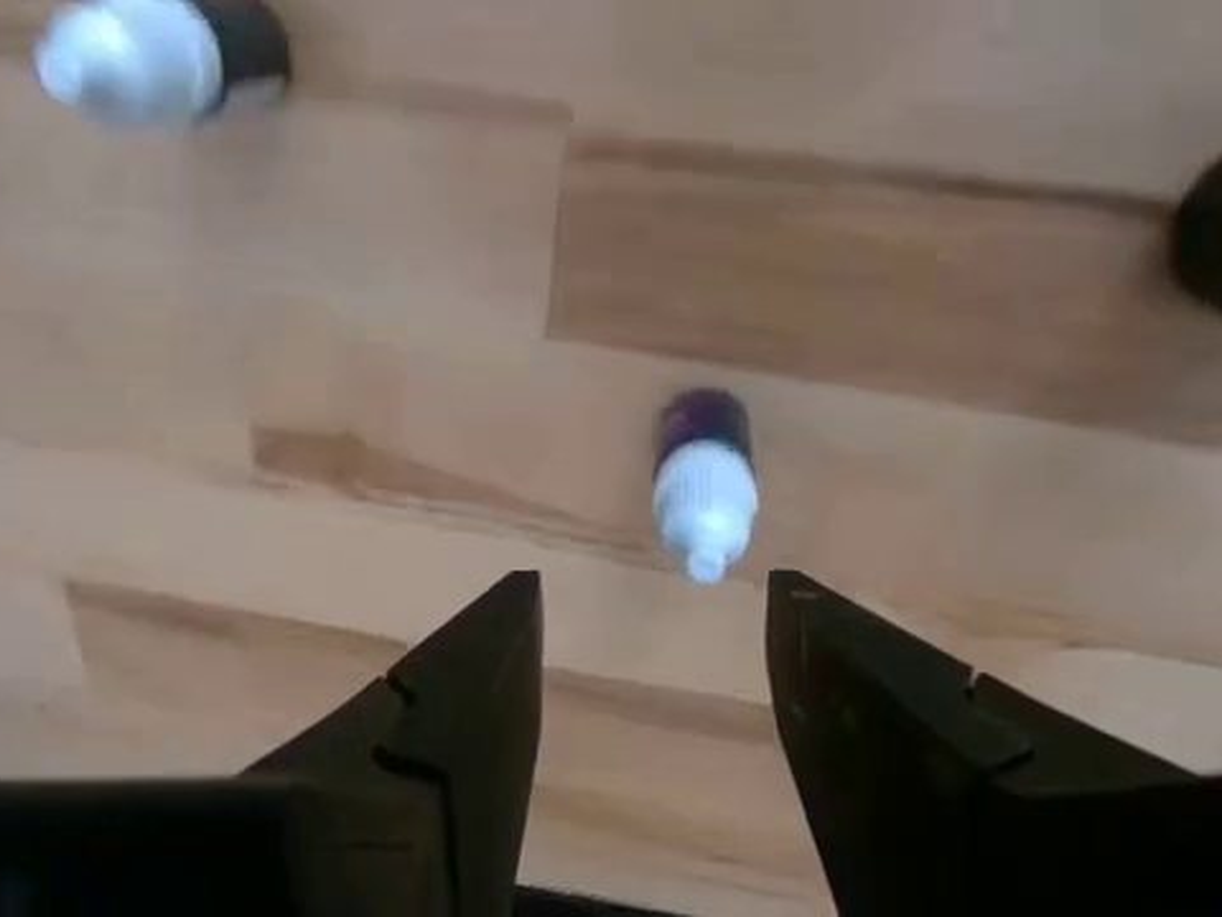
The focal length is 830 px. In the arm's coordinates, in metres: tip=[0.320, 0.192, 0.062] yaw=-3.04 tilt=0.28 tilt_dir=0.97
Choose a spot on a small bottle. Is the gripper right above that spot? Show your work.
Small bottle: at (703, 467)
Spot straight below the gripper: (680, 444)
Error right in the picture ≈ 0.004 m
Error up in the picture ≈ -0.001 m
Picture right, in the arm's axes = (cos(yaw), sin(yaw)) = (cos(-3.04), sin(-3.04)) = (-0.995, -0.101)
Picture up, in the arm's axes = (-sin(yaw), cos(yaw)) = (0.101, -0.995)
Move = error right * picture right + error up * picture up = 0.004 * (-0.995, -0.101) + (-0.001) * (0.101, -0.995) = (-0.004, 0.001) m
New position = tip + move = (0.320, 0.192) + (-0.004, 0.001) = (0.316, 0.193) m
Length of the move = sqrt((-0.004)^2 + 0.001^2) = 0.004 m
Lined up (within 0.02 m)? 0.004 < 0.02, so yes
